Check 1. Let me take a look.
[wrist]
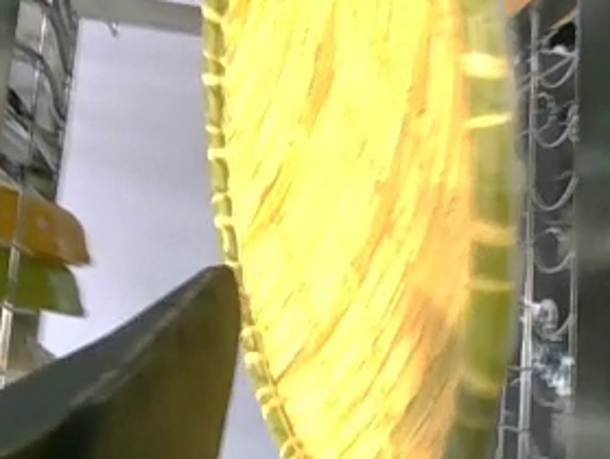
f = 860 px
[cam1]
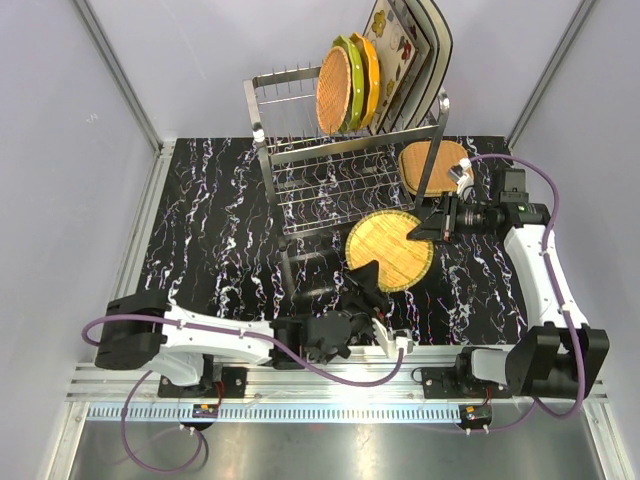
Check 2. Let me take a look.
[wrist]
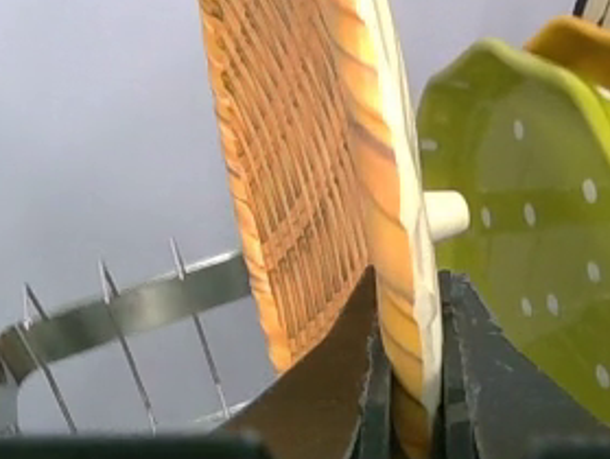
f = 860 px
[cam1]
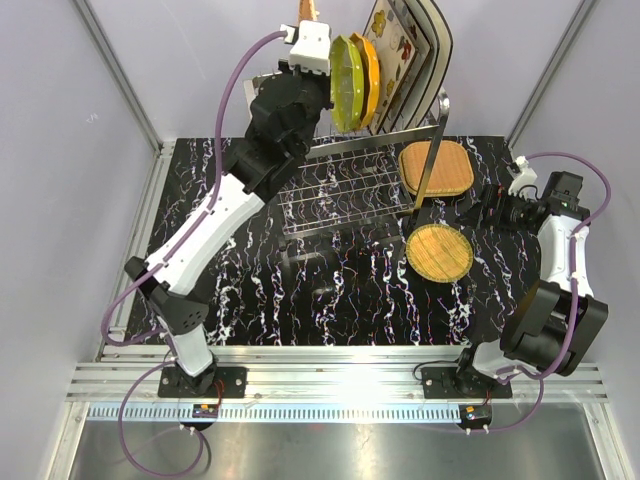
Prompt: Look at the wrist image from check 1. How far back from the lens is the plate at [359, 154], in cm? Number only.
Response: 19.4

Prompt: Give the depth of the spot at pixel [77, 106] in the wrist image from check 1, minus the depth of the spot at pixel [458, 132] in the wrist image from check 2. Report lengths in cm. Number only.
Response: 41.7

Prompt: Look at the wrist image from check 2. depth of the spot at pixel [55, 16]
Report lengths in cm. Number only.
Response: 47.7

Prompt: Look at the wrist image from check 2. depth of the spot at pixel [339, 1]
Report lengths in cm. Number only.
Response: 9.5

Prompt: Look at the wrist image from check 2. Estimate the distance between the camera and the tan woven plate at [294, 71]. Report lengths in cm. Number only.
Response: 19.0

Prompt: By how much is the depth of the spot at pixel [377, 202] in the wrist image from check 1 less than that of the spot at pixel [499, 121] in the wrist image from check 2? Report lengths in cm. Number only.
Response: 9.4

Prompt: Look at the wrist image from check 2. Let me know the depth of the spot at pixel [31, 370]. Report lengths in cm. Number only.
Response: 38.1

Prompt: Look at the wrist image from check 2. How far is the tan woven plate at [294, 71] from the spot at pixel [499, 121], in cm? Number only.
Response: 11.4

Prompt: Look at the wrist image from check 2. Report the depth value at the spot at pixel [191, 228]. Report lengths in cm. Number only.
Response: 58.1

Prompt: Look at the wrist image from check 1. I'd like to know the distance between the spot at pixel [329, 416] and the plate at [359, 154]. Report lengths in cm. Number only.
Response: 6.4

